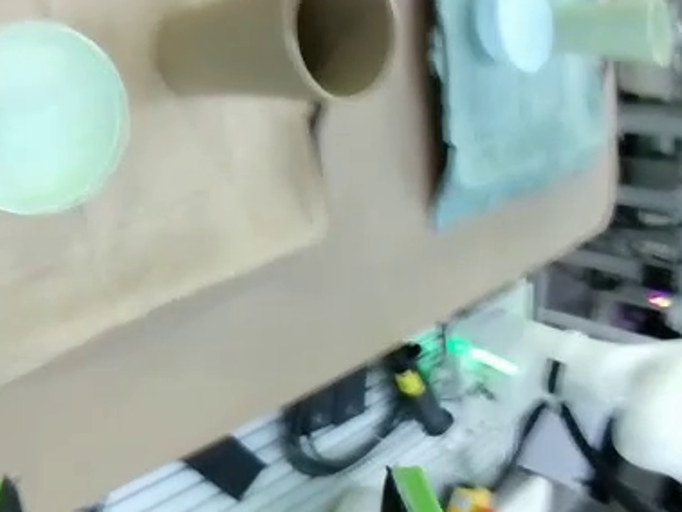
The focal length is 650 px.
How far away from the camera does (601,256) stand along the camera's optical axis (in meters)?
2.520

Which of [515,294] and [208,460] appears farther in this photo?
[515,294]

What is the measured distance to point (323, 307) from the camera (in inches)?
24.20

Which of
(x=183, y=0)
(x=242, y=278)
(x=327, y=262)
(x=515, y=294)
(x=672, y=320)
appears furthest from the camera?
(x=672, y=320)

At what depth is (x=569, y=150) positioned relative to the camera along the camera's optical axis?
2.782 ft

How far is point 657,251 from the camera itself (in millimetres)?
2459

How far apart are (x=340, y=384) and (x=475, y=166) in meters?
0.334

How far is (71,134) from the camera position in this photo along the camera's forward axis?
36.4 centimetres

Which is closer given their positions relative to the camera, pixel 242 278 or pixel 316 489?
pixel 242 278

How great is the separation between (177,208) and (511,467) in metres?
0.967

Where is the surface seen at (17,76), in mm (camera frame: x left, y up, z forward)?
(183, 107, 337)

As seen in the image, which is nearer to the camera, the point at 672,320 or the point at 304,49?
the point at 304,49

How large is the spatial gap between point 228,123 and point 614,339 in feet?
8.152

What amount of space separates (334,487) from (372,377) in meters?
0.169

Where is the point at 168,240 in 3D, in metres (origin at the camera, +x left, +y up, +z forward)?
(0.126, 0.012, 0.472)

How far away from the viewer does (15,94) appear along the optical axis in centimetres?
33.8

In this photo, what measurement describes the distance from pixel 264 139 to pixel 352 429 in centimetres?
51.5

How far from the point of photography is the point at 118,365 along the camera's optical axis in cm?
47.2

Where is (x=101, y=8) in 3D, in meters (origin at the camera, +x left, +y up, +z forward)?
(0.160, 0.175, 0.411)

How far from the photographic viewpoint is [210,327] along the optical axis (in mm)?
527

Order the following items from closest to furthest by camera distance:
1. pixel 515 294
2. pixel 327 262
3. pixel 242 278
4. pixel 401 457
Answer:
pixel 242 278, pixel 327 262, pixel 401 457, pixel 515 294

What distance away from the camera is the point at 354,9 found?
38.3 cm

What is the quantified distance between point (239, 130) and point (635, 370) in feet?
2.323
